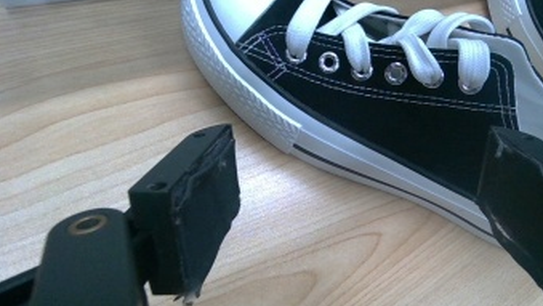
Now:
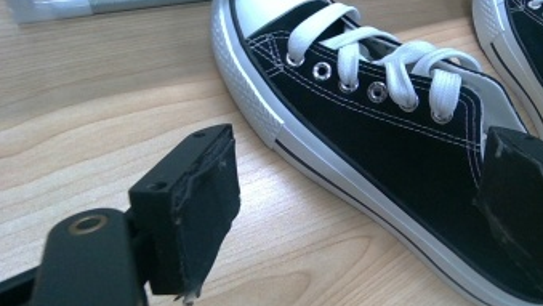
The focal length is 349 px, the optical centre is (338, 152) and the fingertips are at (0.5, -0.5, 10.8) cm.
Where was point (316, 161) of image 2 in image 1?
[335, 153]
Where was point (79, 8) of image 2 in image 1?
out of view
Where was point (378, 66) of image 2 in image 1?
[392, 46]
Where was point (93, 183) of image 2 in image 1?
[86, 177]
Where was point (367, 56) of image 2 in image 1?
[370, 36]
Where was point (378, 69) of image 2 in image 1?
[393, 49]
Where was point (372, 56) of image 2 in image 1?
[371, 35]
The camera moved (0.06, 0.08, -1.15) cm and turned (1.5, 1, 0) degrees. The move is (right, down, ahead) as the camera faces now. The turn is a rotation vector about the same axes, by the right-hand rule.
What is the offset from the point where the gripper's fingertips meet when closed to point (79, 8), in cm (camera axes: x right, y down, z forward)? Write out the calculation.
Same point in image 1: out of view, so can't triangulate
Estimated depth ≈ 19.6 cm
Right of the camera ≈ -14.7 cm
Down from the camera ≈ -8.2 cm
Offset = (right, down, depth) - fingertips = (-14.7, -8.2, 19.6) - (0.5, -0.5, 10.8) = (-15.2, -7.7, 8.8) cm
Would the fingertips close on that exact spot? no
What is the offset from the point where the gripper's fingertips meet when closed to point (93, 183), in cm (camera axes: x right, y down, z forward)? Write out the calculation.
Same point in image 1: (86, 177)
Lens distortion: small
Without the rotation = (86, 177) rotated by (-1.5, -1, 0) degrees = (76, 187)
Parallax in x = 76 - 93 = -17 px
Pixels from centre = 76 - 338 = -262 px
Depth = (focal length · move right - pixels from centre · move ahead) / parallax = (349 · 0.06 - (-262) · (-1.15)) / (-17) = (20.94 - 301.3) / (-17) = -280.36 / (-17) = 16.5 cm
Right of the camera = (x - centre x) · depth / focal length = (93 - 338) · 16.5 / 349 = -11.6 cm
Down from the camera = (y - centre y) · depth / focal length = (183 - 152) · 16.5 / 349 = 1.5 cm
Offset = (right, down, depth) - fingertips = (-11.6, 1.5, 16.5) - (0.5, -0.5, 10.8) = (-12.1, 2.0, 5.7) cm
Would the fingertips close on that exact spot? no
